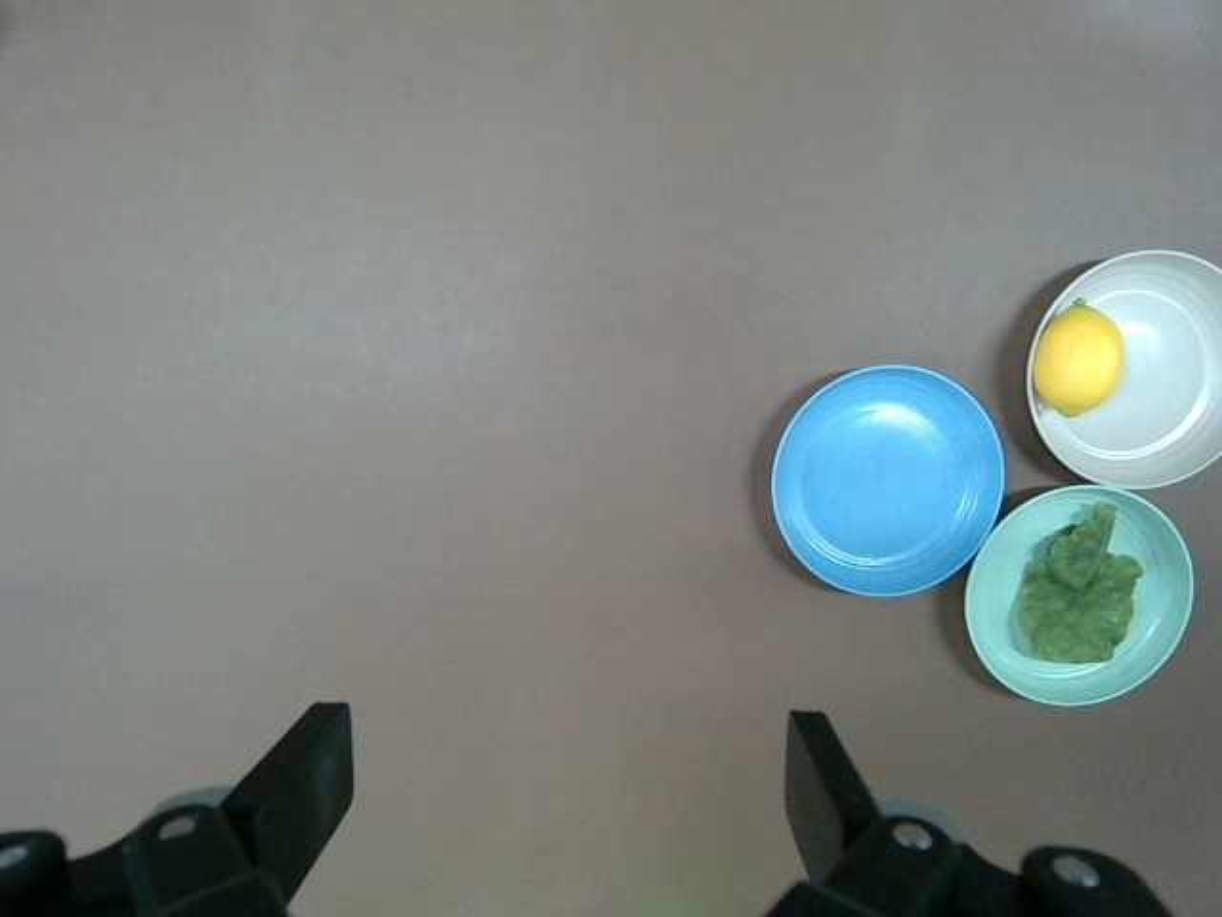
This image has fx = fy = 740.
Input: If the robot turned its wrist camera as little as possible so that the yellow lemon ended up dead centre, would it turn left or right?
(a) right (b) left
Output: (a) right
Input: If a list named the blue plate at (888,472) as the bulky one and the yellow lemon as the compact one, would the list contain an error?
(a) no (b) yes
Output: (a) no
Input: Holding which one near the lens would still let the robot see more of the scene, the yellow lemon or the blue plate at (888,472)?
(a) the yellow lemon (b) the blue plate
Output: (a) the yellow lemon
